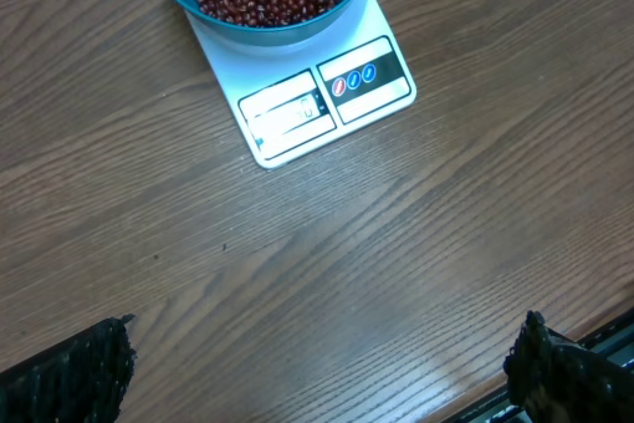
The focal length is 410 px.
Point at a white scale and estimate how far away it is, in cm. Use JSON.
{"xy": [310, 88], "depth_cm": 34.0}
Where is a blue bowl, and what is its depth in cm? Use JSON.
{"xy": [285, 31], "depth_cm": 26.4}
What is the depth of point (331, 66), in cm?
34.2
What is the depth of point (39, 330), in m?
0.33
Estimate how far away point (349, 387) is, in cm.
34.4
